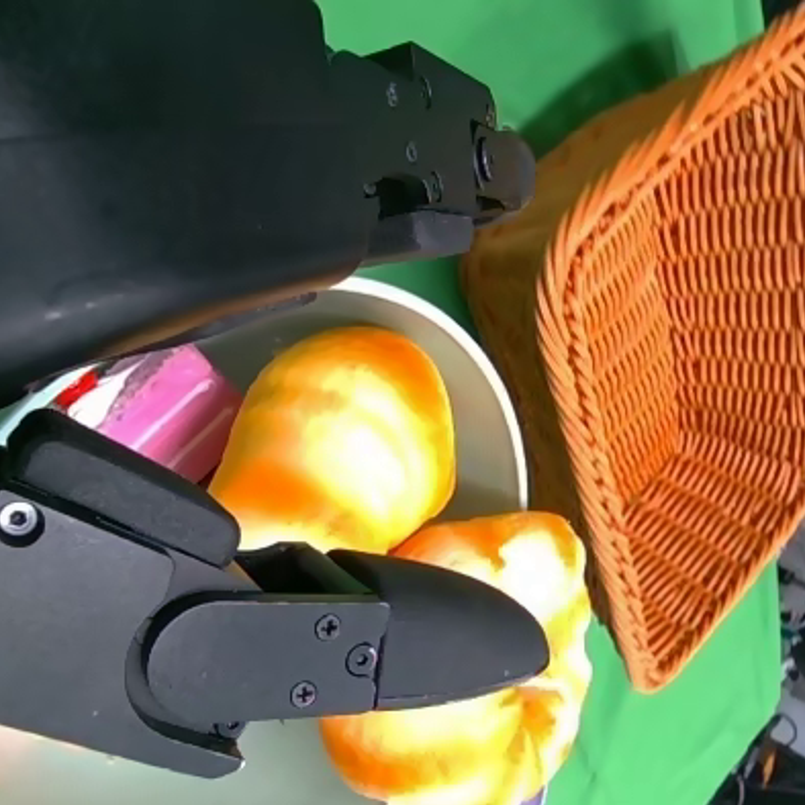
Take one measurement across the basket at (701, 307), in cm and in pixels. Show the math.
True span ≈ 28.6 cm
Edge pixels: (635, 687), (662, 87)
Span in the image = sqrt((662 - 635)^2 + (687 - 87)^2) = 601 px
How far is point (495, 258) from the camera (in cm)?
31.4
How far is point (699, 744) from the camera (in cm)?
76.6
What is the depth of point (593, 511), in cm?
33.3
